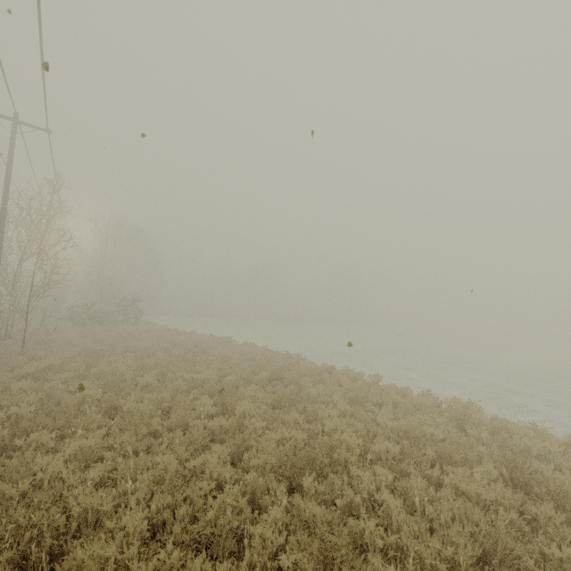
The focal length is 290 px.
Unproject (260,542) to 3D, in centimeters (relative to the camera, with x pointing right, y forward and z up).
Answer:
(-32, 361, -324)

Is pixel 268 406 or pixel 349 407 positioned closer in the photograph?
pixel 349 407

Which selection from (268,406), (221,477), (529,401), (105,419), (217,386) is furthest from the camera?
(529,401)

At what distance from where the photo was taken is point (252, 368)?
12.2 meters

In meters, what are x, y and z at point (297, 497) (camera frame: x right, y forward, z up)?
(0.18, 4.15, -3.08)

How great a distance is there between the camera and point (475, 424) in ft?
26.5

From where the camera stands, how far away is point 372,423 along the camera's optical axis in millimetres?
8062

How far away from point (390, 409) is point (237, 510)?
6.20m

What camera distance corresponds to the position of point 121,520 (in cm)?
359

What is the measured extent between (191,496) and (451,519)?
4.03m

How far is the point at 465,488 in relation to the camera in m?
4.82

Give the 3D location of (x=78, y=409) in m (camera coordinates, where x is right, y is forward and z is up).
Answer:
(-5.12, 7.07, -3.06)

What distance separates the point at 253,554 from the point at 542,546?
3.65 m

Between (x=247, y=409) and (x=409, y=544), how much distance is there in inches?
192

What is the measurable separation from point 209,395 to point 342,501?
19.0 feet

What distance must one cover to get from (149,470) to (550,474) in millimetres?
7001

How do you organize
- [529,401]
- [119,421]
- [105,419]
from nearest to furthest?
[119,421]
[105,419]
[529,401]

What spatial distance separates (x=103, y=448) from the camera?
18.9 feet

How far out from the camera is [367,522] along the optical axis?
12.7 ft

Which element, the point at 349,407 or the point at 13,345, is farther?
the point at 13,345

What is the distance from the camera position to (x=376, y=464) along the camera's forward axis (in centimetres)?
604

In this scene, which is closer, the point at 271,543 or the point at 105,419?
the point at 271,543
